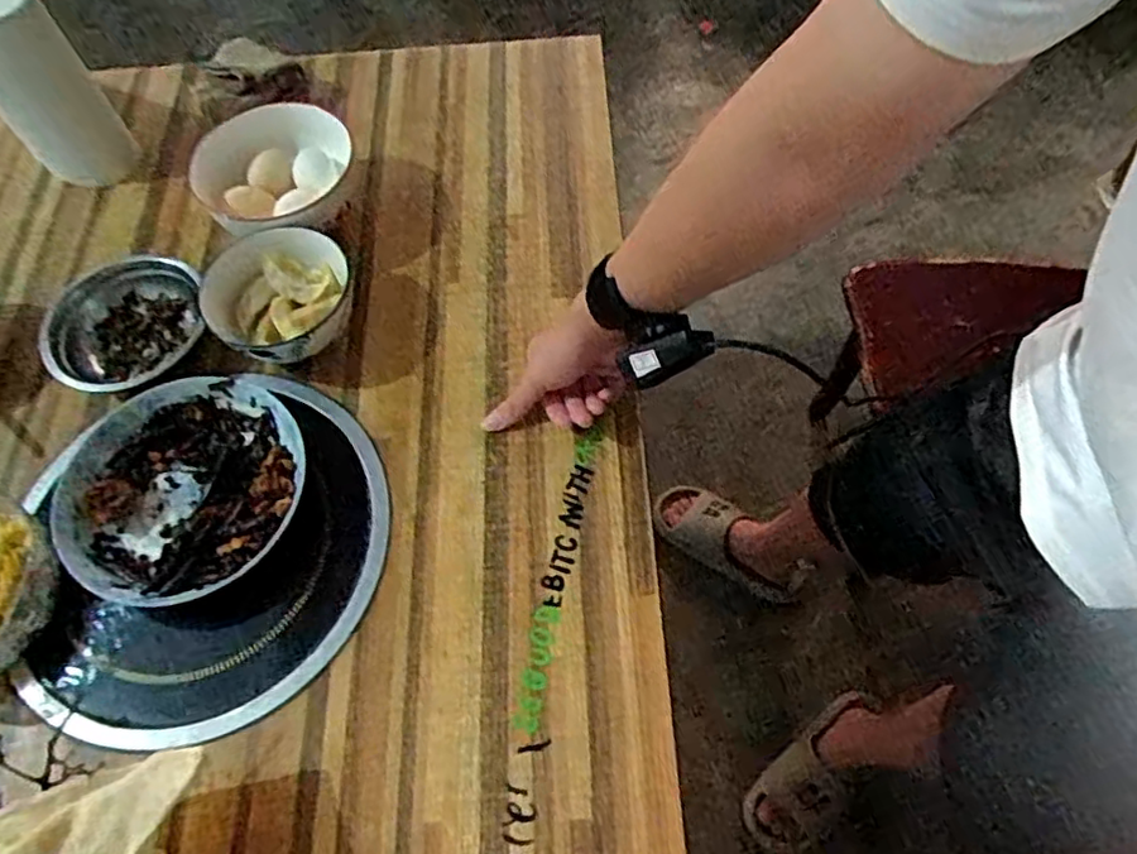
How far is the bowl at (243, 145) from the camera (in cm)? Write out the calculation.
Opposite edges: (188, 167), (351, 167)
Actual span ≈ 15.9 cm
Apparent span = 351 - 188 = 163 px
Focal length ≈ 760 px
Distance from the camera = focal length * actual span / apparent span = 760 * 15.9 / 163 = 74.1 cm
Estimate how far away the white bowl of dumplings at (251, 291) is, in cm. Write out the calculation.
Opposite edges: (198, 295), (353, 295)
Actual span ≈ 14.1 cm
Apparent span = 353 - 198 = 155 px
Distance from the camera = focal length * actual span / apparent span = 760 * 14.1 / 155 = 69.1 cm
